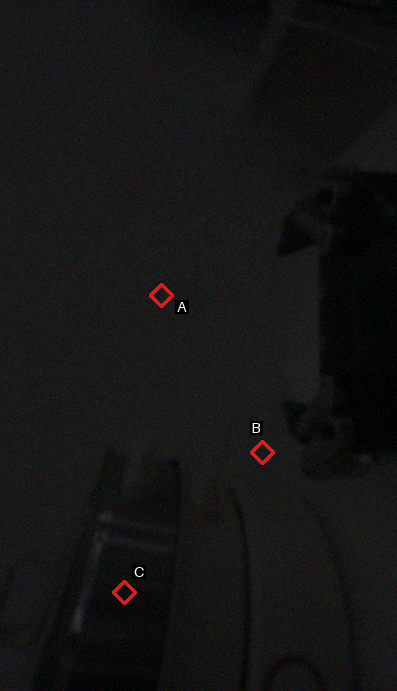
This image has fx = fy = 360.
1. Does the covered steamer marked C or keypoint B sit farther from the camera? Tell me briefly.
Keypoint B is the farther one.
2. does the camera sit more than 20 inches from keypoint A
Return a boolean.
True
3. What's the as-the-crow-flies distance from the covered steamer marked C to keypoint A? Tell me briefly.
Looks like 20.6 inches.
